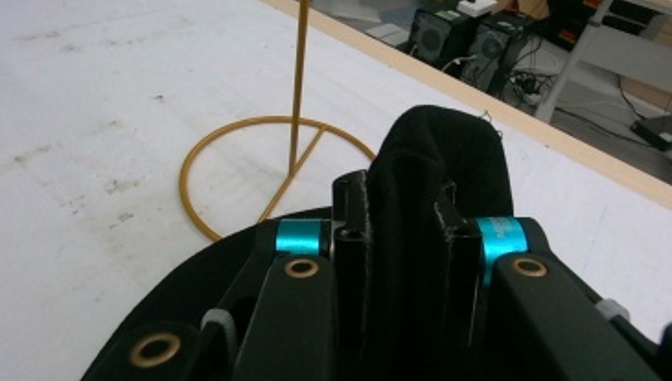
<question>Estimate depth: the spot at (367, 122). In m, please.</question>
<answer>0.387 m</answer>
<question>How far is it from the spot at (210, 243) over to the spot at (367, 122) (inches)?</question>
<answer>7.7 in</answer>
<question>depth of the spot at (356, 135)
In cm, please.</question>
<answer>37.0 cm</answer>
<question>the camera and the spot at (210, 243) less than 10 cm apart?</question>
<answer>nope</answer>
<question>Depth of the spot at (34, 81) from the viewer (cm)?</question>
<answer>35.9 cm</answer>
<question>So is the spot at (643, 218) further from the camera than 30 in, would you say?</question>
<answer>nope</answer>
